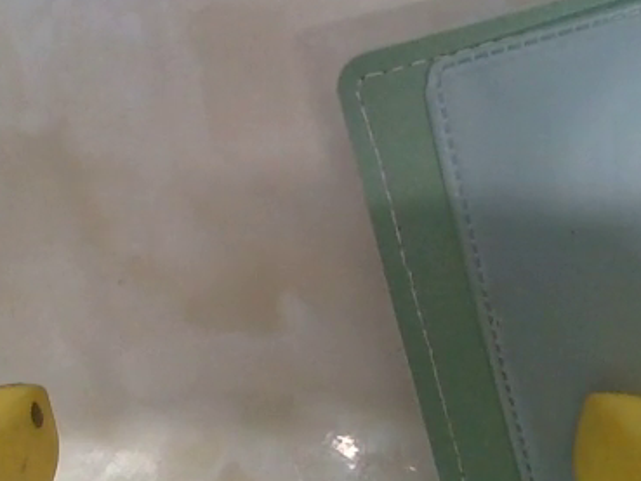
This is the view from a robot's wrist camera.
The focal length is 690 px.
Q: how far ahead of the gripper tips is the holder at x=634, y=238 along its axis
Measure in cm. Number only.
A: 1.1
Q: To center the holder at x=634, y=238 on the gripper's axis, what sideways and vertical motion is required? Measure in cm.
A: right 4.3, up 2.3
